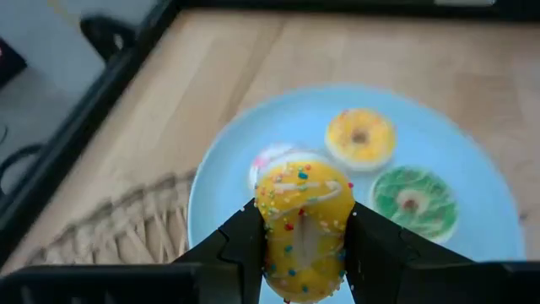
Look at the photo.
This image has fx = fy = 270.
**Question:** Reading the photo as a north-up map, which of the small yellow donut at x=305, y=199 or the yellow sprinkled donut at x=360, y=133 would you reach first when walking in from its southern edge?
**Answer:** the small yellow donut

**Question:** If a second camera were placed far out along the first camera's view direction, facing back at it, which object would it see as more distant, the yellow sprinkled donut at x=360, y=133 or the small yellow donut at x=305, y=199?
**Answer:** the small yellow donut

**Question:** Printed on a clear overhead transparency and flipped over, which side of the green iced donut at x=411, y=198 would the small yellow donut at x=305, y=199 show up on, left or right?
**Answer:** right

